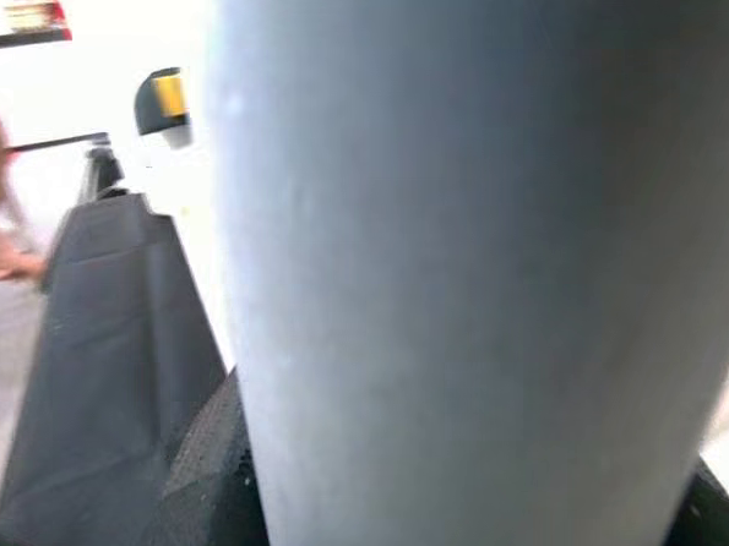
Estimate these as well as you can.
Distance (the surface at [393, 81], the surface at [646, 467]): 5 cm
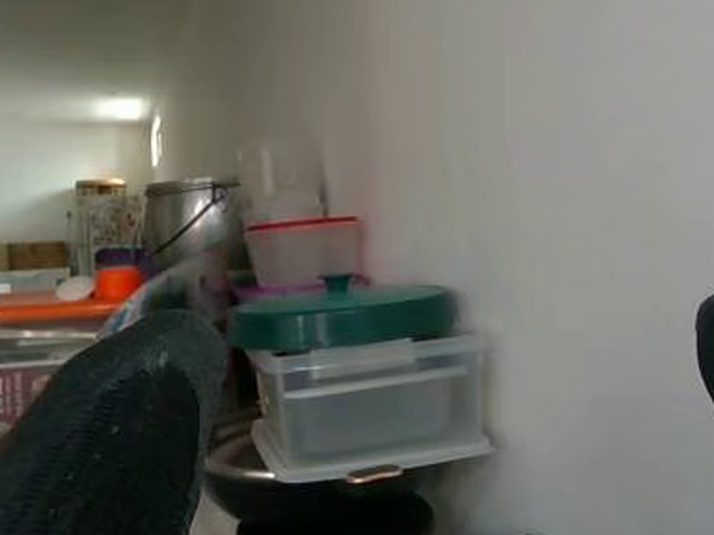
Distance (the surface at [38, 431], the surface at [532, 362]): 81 cm
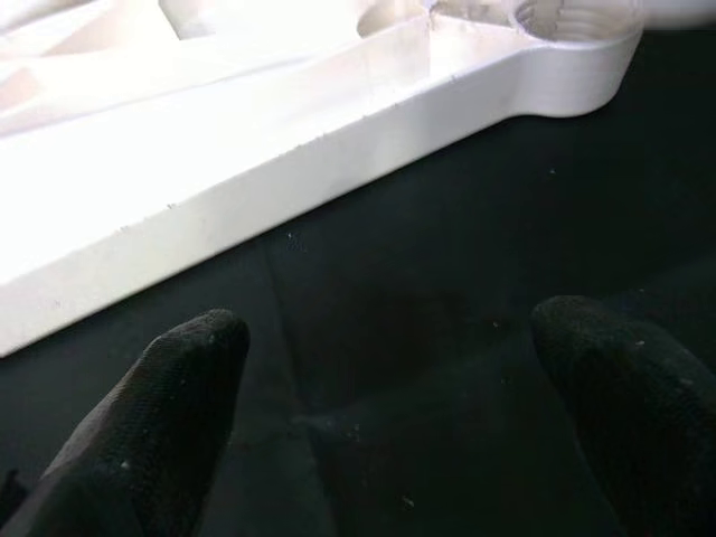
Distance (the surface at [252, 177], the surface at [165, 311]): 7 cm
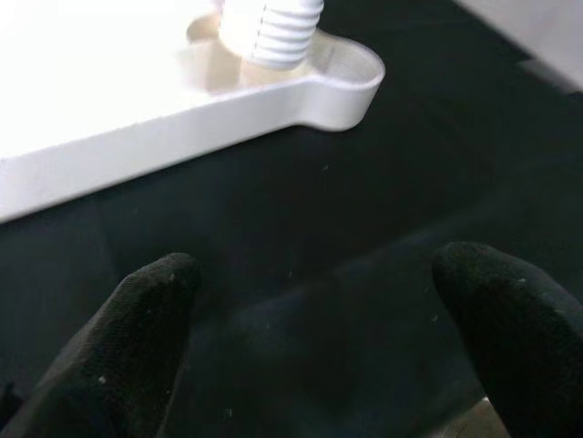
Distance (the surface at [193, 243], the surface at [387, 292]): 12 cm
